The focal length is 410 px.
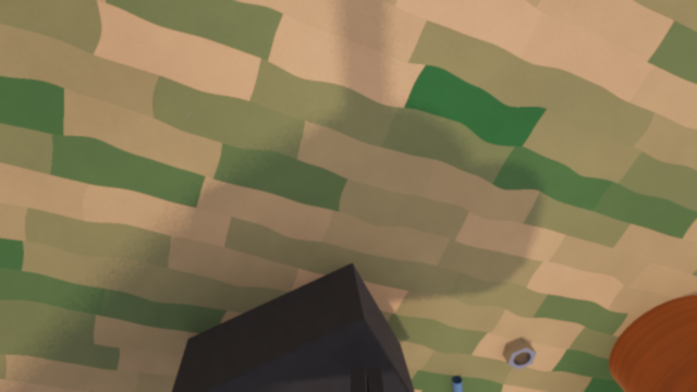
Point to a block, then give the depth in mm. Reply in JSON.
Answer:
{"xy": [298, 343], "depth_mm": 148}

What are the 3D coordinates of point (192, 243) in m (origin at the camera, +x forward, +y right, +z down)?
(0.162, -0.061, 0.019)

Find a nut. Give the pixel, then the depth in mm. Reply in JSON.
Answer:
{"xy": [520, 357], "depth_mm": 209}

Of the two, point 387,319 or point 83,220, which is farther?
point 387,319

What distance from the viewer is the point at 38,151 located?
140mm

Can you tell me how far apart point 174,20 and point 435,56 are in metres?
0.08

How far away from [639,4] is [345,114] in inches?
4.21

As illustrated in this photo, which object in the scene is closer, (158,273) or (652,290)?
(158,273)

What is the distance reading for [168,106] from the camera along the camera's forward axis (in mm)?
138

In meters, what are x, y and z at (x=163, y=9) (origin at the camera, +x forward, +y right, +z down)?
(0.125, -0.056, -0.057)

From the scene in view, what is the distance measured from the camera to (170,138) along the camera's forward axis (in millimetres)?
143

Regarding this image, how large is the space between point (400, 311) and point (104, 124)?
14.0cm

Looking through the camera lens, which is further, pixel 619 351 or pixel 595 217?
pixel 619 351

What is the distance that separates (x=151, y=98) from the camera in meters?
0.14

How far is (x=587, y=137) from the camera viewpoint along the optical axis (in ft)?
0.53

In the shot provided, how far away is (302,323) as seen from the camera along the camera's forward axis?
0.511 ft

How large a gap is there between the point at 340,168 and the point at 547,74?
8.2cm

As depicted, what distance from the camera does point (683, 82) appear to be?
0.16 metres

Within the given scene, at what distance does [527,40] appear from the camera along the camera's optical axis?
142mm
